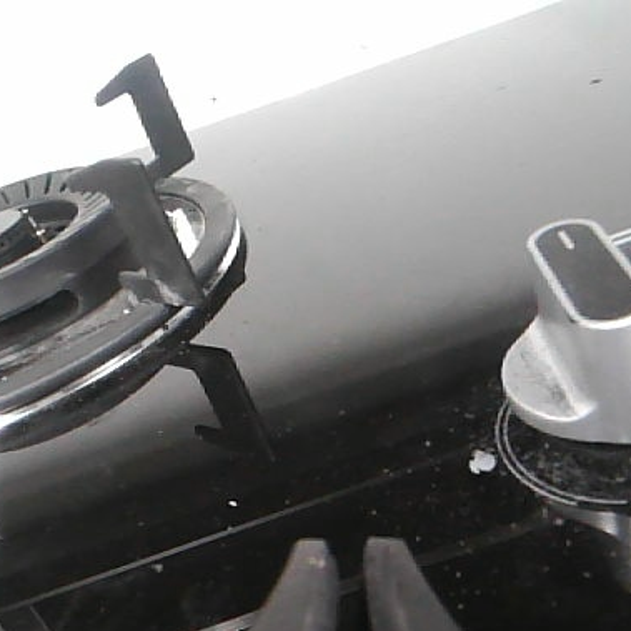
1. My fingers vs the silver knob: how far apart, left to right? Round it.
5 cm to the right
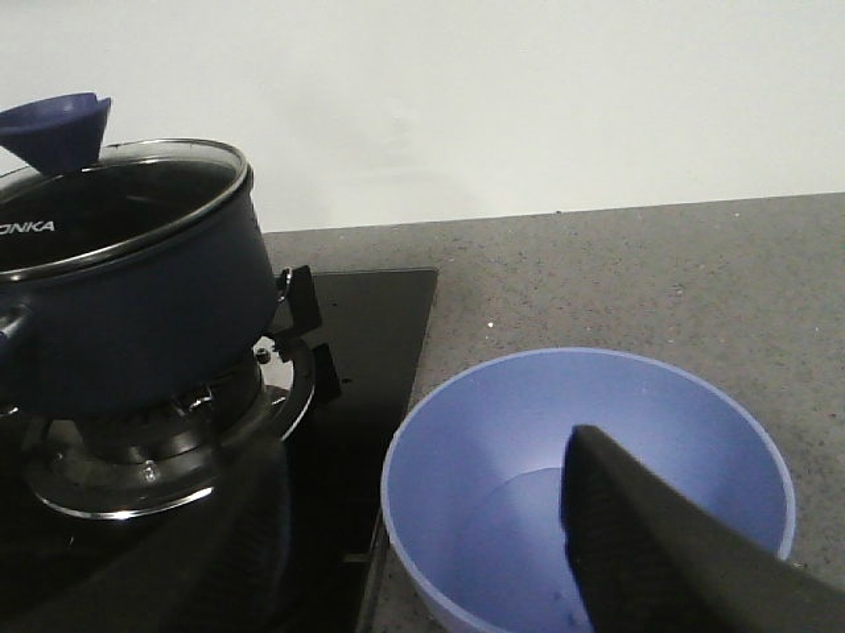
2. My fingers vs the lid knob: how far apart, left to right? Round it.
18 cm to the left
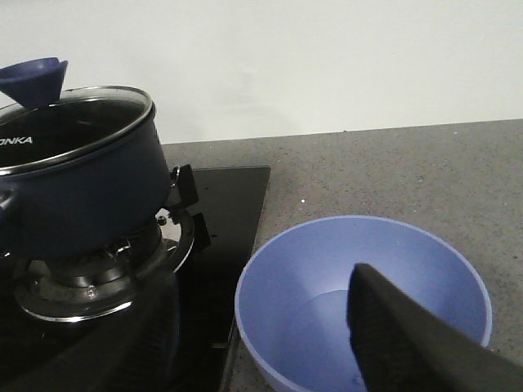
3. My fingers vs the pot at (86, 177): how far apart, left to right? Round it.
13 cm to the left
